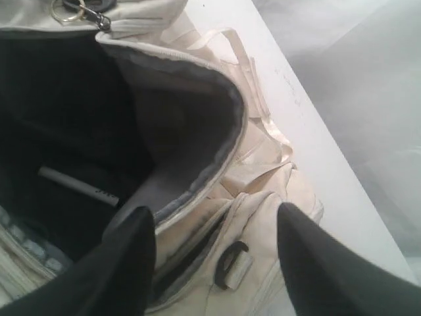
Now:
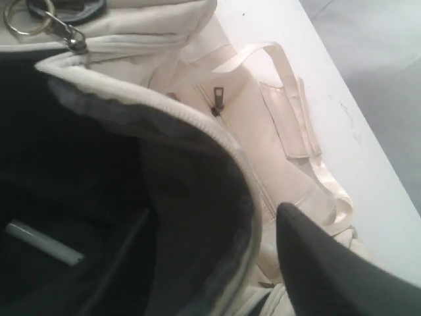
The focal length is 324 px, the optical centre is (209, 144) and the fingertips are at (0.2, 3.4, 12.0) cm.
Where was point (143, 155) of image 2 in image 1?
[139, 112]
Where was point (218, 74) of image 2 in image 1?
[190, 52]
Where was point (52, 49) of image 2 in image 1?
[87, 30]
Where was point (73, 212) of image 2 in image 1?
[88, 158]
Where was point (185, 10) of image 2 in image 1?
[168, 2]
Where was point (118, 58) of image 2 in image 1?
[128, 36]
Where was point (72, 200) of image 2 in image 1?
[87, 149]
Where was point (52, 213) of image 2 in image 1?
[73, 160]
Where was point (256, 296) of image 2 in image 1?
[226, 205]
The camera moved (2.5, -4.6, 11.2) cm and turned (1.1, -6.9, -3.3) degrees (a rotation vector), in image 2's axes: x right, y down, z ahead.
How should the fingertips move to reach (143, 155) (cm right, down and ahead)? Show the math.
Match in image 1: (139, 112)
Lens distortion: small
Corrected for the turn = (139, 112) rotated by (-1.1, 6.9, 3.3) degrees = (181, 116)
Shift in y = 116 - 155 = -39 px
Pixels from centre = 116 - 144 = -28 px
Depth = (focal length * move down - pixels from centre * move ahead) / shift = (324 * (-4.6) - (-28) * 11.2) / (-39) = (-1490.4 - (-313.6)) / (-39) = -1176.8 / (-39) = 30.2 cm
Right of the camera = (x - centre x) * depth / focal length = (143 - 209) * 30.2 / 324 = -6.2 cm
Down from the camera = (y - centre y) * depth / focal length = (155 - 144) * 30.2 / 324 = 1.0 cm
Offset = (right, down, depth) - fingertips = (-6.2, 1.0, 30.2) - (0.2, 3.4, 12.0) = (-6.4, -2.4, 18.2) cm
Is that point where the fingertips would close? no
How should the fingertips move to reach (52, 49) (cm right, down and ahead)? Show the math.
Match in image 1: (87, 30)
Lens distortion: small
Corrected for the turn = (87, 30) rotated by (-1.1, 6.9, 3.3) degrees = (137, 35)
Shift in x = 137 - 52 = 85 px
Pixels from centre = 137 - 209 = -72 px
Depth = (focal length * move right - pixels from centre * move ahead) / shift = (324 * 2.5 - (-72) * 11.2) / 85 = (810 - (-806.4)) / 85 = 1616.4 / 85 = 19.0 cm
Right of the camera = (x - centre x) * depth / focal length = (52 - 209) * 19.0 / 324 = -9.2 cm
Down from the camera = (y - centre y) * depth / focal length = (49 - 144) * 19.0 / 324 = -5.6 cm
Offset = (right, down, depth) - fingertips = (-9.2, -5.6, 19.0) - (0.2, 3.4, 12.0) = (-9.4, -9.0, 7.0) cm
Is that point where the fingertips would close? no
